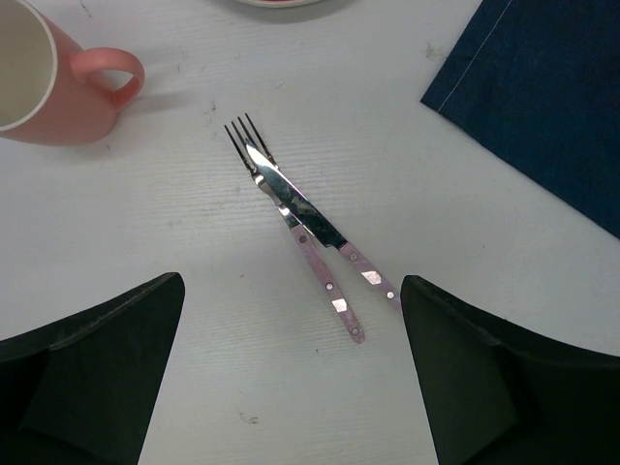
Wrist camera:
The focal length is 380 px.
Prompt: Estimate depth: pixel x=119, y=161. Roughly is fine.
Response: ~32 cm.

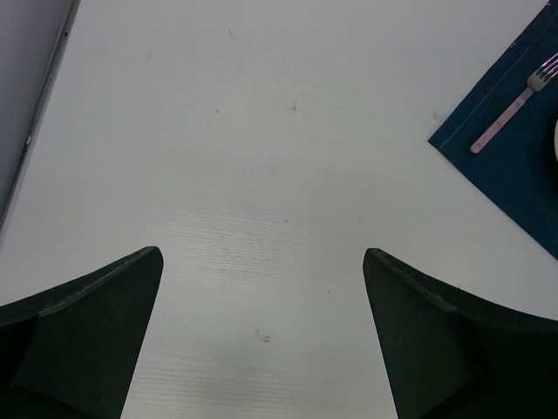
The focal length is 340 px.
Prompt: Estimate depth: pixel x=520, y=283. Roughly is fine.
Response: ~41 cm.

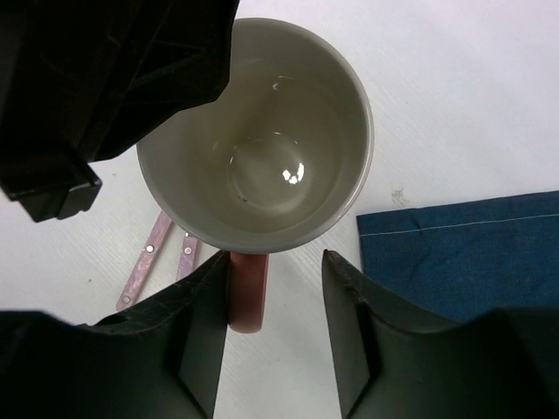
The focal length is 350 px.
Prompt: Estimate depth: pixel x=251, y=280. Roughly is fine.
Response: ~13 cm.

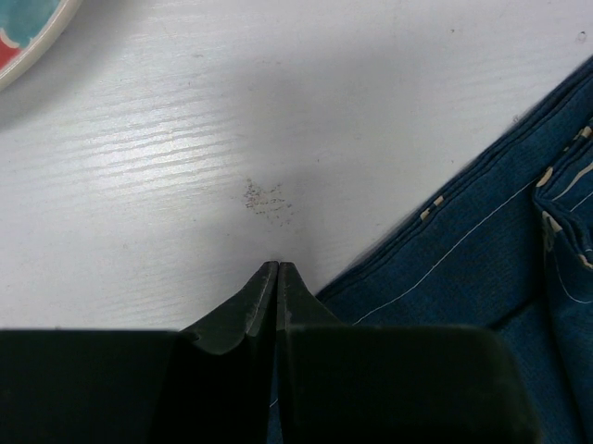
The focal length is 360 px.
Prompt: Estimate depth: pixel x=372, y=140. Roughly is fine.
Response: ~14 cm.

